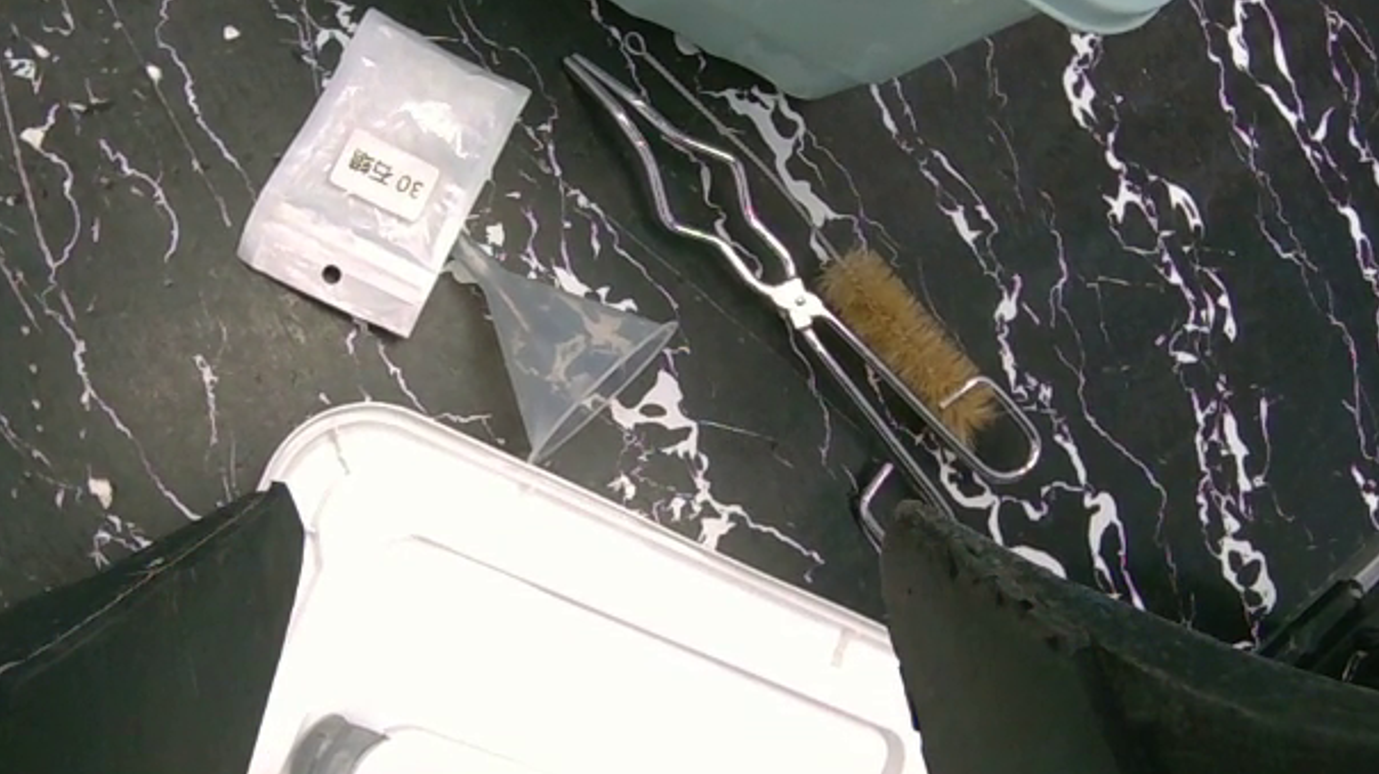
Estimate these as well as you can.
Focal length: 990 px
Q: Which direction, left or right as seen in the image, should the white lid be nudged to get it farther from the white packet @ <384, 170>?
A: right
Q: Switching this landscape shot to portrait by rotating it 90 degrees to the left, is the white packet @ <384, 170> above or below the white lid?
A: below
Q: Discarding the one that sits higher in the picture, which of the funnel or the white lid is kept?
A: the white lid
